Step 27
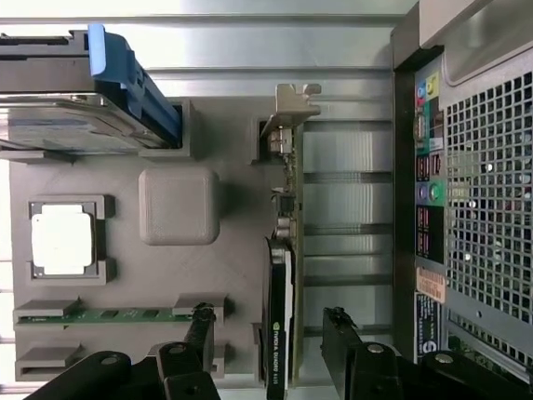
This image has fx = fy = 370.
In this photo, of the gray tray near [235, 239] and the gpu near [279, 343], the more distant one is the gray tray.
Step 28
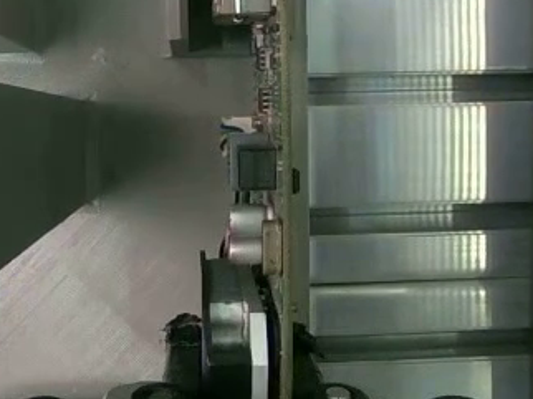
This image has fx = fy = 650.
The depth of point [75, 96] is 0.183 metres.
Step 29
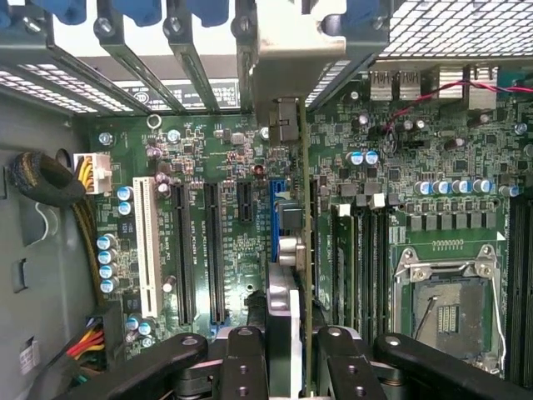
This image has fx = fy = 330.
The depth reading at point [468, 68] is 0.181 metres.
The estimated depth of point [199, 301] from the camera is 0.213 metres.
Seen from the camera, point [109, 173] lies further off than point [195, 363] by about 0.101 metres.
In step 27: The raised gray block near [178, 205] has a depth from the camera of 0.132 metres.
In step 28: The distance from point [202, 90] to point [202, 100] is 0.003 metres.
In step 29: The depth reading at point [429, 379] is 0.087 metres.
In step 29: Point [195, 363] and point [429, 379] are 0.064 metres apart.
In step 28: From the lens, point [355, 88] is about 0.199 metres away.
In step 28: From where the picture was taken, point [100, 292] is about 0.191 metres away.
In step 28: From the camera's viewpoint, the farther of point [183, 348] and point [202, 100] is point [202, 100].
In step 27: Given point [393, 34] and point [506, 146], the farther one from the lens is point [393, 34].
